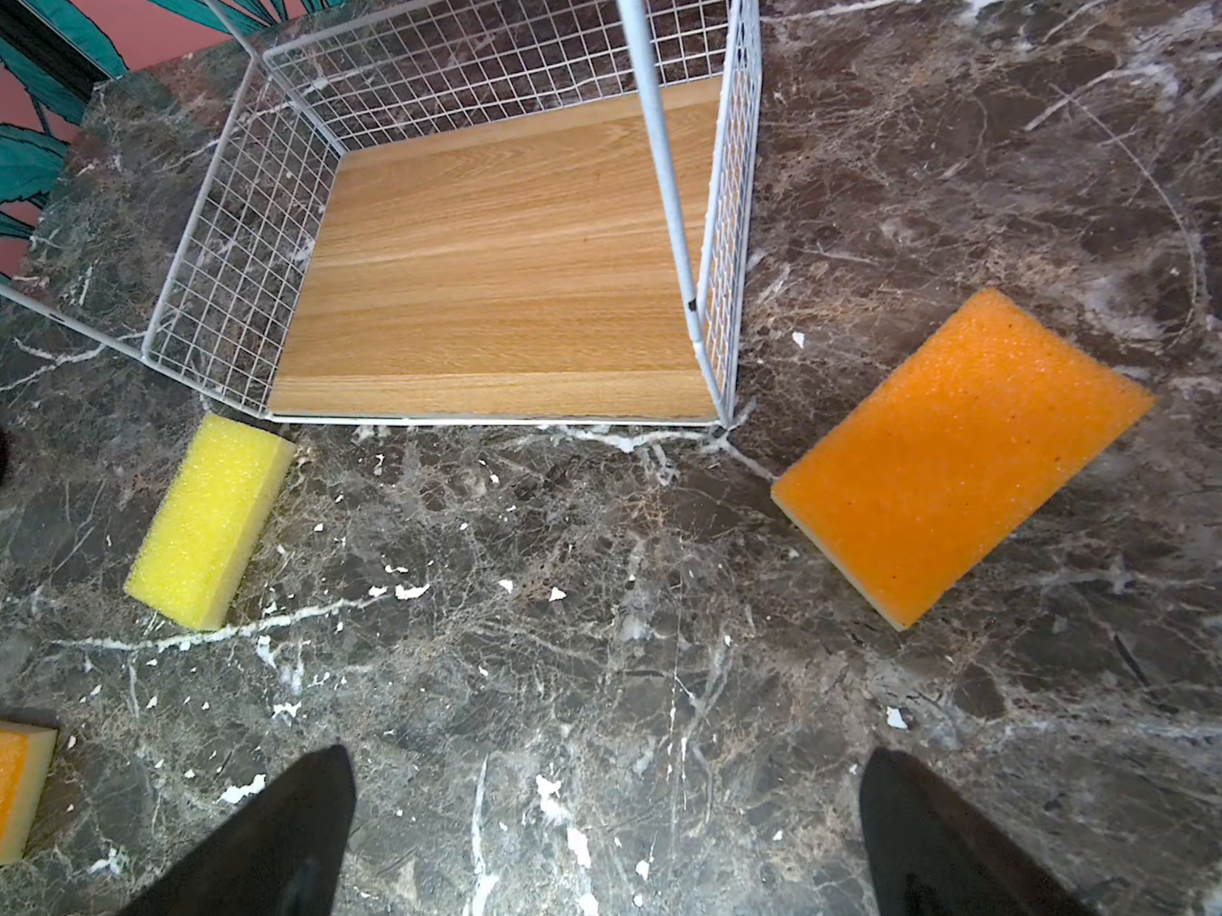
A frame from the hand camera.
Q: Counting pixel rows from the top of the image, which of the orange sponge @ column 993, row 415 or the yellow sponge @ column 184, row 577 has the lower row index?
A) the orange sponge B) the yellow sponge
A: A) the orange sponge
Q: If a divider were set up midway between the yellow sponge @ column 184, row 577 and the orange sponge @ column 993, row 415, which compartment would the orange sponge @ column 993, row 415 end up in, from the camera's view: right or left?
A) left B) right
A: B) right
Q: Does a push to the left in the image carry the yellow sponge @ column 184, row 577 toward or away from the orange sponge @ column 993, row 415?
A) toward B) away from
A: B) away from
